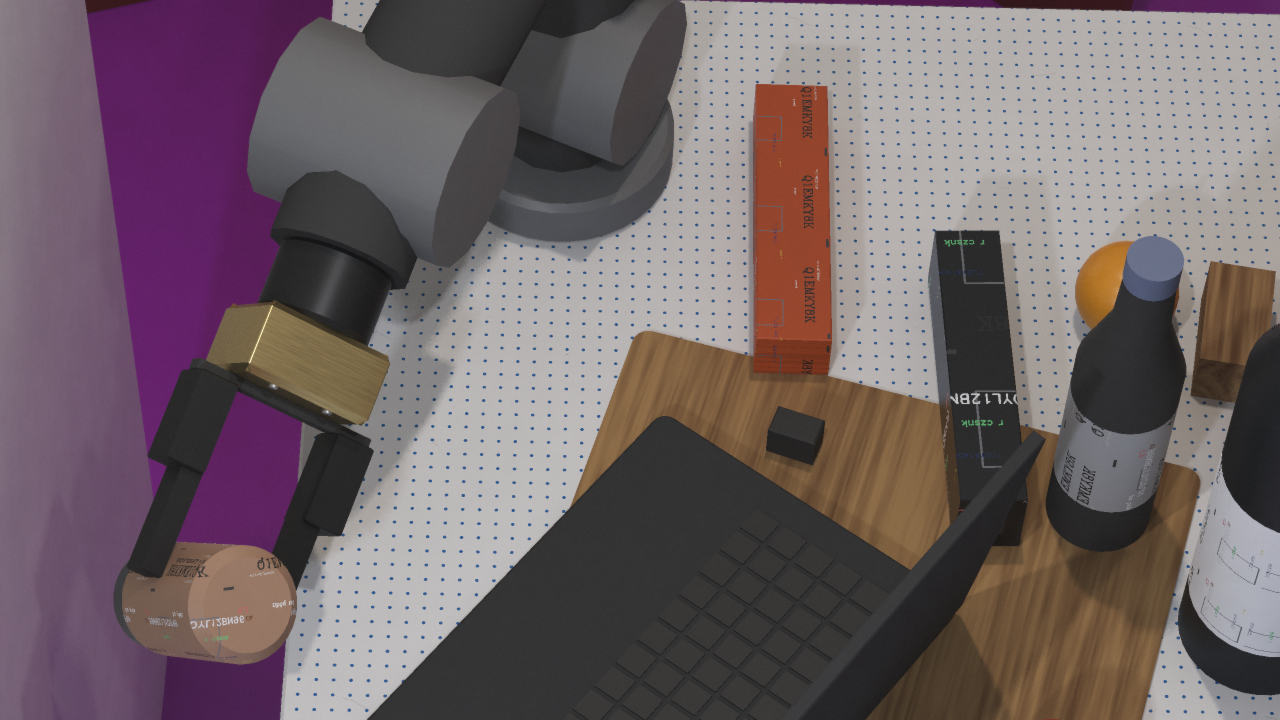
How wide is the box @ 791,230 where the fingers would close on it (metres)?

0.04 m

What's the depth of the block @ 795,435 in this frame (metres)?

2.09 m

